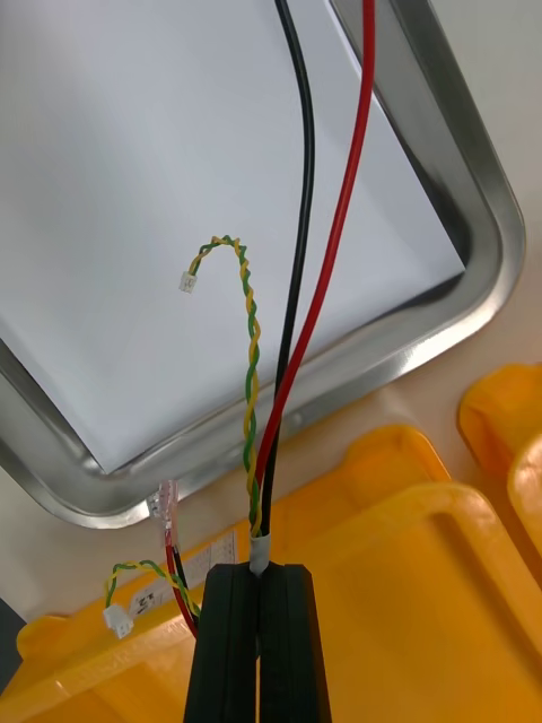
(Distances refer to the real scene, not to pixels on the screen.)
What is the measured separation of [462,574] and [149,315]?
0.24 m

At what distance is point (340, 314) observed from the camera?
0.22 meters

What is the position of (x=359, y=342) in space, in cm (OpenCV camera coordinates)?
(4.8, -0.9, 21.6)

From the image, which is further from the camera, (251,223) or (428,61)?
(251,223)

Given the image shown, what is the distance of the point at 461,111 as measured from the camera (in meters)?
0.16

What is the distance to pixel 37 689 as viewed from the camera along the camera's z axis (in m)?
0.22

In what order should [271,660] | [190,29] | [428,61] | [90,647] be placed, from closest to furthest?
[271,660]
[428,61]
[190,29]
[90,647]

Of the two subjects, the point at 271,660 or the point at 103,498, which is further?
the point at 103,498

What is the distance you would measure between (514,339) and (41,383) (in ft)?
0.80

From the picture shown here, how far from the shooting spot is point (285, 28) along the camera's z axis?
0.586ft

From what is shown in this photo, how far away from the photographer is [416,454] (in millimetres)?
231

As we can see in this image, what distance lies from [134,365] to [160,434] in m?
0.04

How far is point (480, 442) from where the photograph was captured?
0.23 m

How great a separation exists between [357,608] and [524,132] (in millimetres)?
274

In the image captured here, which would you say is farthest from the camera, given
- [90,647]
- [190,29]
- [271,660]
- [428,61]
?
[90,647]

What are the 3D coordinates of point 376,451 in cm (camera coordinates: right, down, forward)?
(5.9, 4.7, 23.0)

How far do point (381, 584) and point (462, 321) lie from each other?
0.17 metres

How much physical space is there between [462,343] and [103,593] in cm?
26.0

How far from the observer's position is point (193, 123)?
19.1 centimetres

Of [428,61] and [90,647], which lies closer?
[428,61]

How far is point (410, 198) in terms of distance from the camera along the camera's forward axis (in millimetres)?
197

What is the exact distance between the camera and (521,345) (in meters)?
0.22

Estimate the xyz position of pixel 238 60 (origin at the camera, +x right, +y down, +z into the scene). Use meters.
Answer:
(-0.009, -0.124, 0.183)
